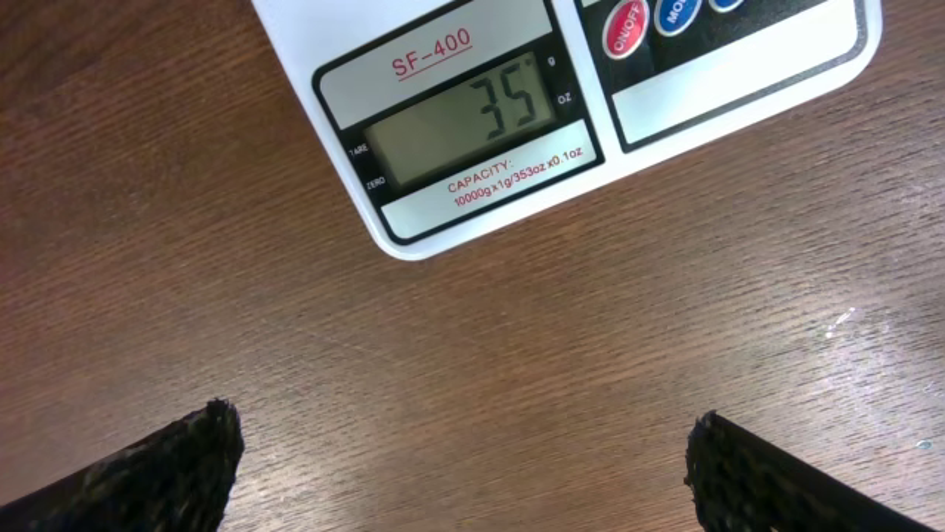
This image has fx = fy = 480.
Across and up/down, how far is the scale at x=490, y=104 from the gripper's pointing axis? right: 0.006 m and up: 0.054 m
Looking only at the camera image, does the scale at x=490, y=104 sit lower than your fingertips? no
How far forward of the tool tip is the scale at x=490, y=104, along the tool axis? 0.071 m
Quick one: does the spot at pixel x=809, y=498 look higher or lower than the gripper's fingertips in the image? lower
